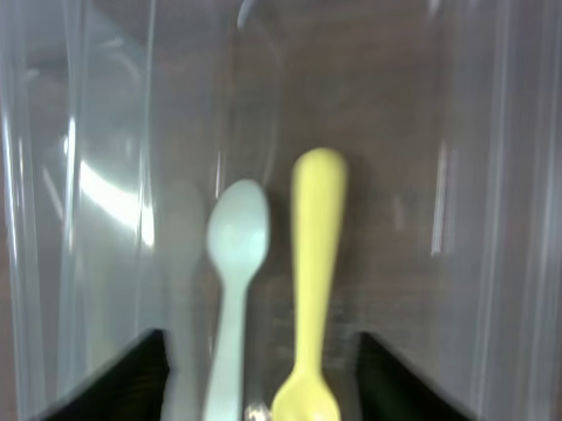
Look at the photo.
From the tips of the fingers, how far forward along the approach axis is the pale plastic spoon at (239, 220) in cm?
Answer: 10.7
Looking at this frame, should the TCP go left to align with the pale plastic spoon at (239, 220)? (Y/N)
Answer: Y
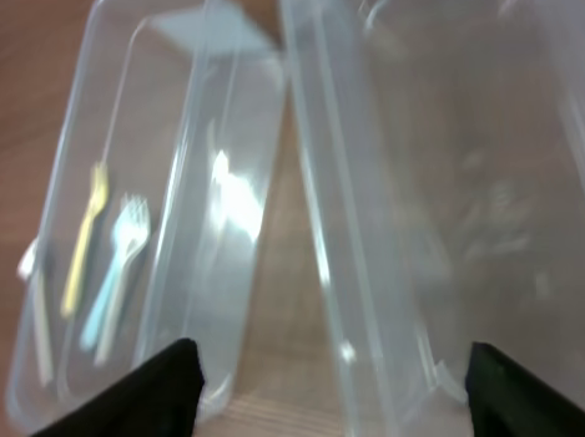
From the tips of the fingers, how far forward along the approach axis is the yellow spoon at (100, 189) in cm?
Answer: 32.5
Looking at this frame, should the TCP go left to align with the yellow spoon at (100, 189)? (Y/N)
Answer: Y
